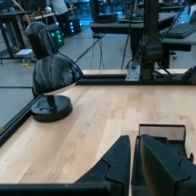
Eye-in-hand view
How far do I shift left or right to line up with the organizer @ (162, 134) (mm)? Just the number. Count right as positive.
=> 97
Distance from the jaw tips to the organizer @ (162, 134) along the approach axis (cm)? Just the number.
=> 29.9
